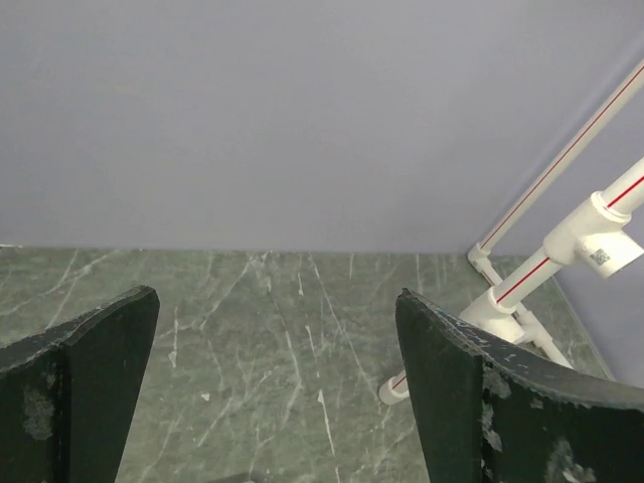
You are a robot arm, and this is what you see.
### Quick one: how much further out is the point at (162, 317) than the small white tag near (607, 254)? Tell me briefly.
The point at (162, 317) is 33.0 cm farther back.

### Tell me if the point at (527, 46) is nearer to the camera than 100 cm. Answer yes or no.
yes

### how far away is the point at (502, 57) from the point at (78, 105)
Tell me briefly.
Approximately 57.2 cm.

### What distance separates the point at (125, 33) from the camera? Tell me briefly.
It's about 48.2 cm away.

